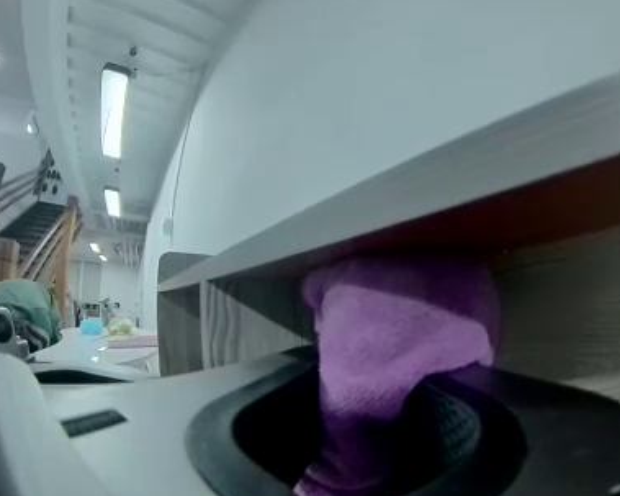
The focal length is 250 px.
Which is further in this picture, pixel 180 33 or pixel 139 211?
pixel 139 211

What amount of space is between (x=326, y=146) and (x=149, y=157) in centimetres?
342.3

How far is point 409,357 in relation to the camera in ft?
0.240

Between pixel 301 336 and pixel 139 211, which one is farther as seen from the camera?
pixel 139 211

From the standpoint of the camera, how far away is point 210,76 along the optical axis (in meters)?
1.271

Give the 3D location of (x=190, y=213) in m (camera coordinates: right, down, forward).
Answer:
(-0.470, -0.127, 0.943)

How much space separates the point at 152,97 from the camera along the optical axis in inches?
74.53

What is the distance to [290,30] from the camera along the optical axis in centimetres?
45.3

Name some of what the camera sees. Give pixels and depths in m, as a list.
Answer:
- purple cloth [388,352]: 0.075 m

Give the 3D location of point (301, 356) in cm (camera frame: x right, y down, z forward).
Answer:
(-0.4, 4.3, 9.7)

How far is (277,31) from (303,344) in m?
0.725

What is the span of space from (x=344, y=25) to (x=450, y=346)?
435 millimetres

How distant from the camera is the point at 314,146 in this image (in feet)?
1.026

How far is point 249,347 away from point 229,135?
0.661 meters

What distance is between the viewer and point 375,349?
7.5 centimetres

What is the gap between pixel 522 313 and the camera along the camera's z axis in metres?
0.116

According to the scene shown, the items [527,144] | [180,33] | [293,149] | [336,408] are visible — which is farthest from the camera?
[180,33]

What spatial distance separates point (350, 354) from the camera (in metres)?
0.078
